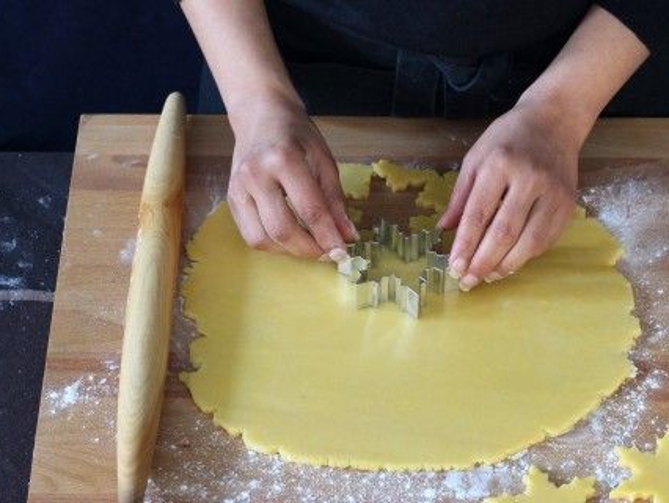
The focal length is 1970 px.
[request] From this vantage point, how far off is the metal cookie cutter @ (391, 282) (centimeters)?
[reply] The depth is 162.5cm.
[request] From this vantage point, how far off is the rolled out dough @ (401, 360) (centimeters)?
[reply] The depth is 157.7cm.
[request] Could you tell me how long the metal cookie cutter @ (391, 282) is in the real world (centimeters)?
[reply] It's 10.0cm long.
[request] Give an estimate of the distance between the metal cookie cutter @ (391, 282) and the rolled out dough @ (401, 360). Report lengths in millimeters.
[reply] 79mm or so.
